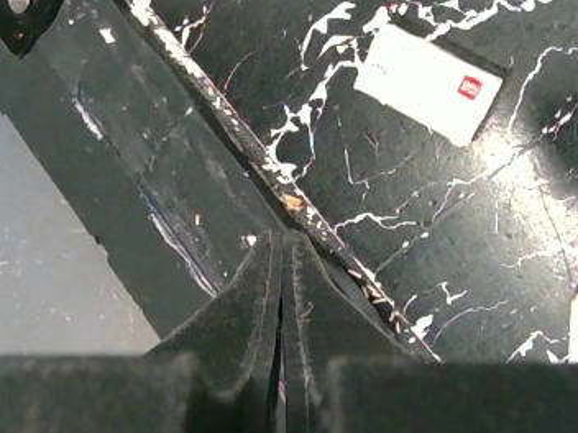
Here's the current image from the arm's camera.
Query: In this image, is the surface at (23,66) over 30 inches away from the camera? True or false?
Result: false
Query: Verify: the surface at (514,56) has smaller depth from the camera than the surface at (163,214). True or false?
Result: true
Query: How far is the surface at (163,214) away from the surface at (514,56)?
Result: Somewhere around 8.4 inches.
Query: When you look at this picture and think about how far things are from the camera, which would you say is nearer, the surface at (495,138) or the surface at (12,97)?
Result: The closer one is the surface at (495,138).
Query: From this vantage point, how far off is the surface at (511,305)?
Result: Around 11.3 inches.
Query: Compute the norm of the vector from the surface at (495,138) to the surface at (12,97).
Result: approx 12.4 inches
